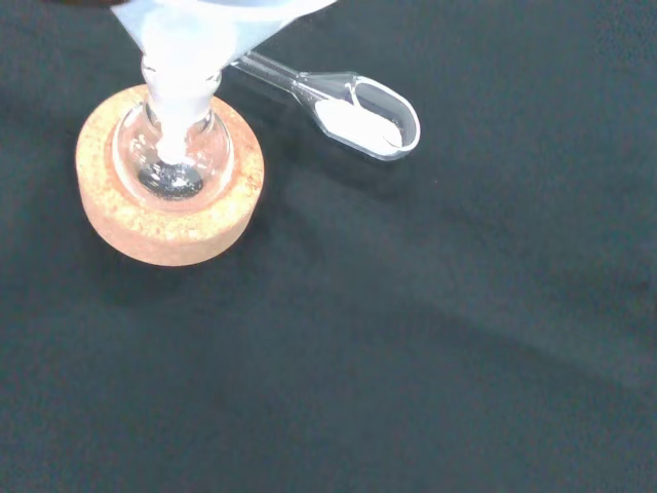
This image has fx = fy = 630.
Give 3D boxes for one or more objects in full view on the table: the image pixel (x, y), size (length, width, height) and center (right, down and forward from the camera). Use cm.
clear plastic scoop: [359, 112]; [10.2, 3.1, 2.5]; [0.1, -7.7, 33.2] cm

